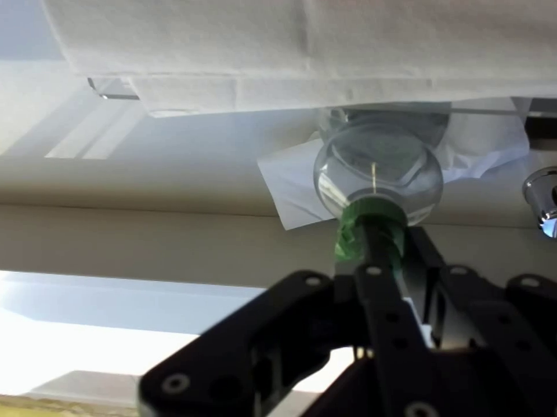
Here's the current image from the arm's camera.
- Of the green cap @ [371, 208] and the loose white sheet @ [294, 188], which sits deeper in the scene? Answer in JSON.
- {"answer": "loose white sheet"}
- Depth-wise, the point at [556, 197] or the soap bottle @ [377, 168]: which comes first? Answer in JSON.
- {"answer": "soap bottle @ [377, 168]"}
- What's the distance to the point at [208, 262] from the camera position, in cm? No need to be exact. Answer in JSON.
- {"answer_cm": 46}
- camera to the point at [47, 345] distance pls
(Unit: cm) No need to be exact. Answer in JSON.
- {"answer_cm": 61}
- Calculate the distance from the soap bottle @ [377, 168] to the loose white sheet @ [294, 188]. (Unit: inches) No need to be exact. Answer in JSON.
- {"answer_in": 9}
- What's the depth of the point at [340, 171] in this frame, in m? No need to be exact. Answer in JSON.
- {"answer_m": 0.20}
